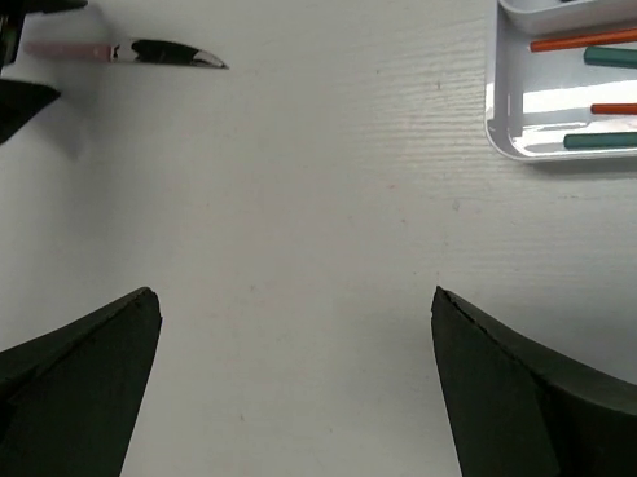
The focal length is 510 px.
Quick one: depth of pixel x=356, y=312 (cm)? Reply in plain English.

The z-distance from the camera to pixel x=356, y=312 is 31.7cm.

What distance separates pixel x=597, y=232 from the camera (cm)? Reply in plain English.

The camera is separated from pixel x=597, y=232 by 24.7cm.

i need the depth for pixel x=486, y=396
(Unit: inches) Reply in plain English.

Pixel x=486, y=396 has a depth from the camera of 4.0in.

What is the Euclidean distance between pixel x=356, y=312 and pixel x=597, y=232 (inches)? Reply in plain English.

Pixel x=597, y=232 lies at a distance from pixel x=356, y=312 of about 5.6in.

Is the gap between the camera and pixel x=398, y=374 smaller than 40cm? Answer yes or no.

yes

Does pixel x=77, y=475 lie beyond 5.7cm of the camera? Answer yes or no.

yes

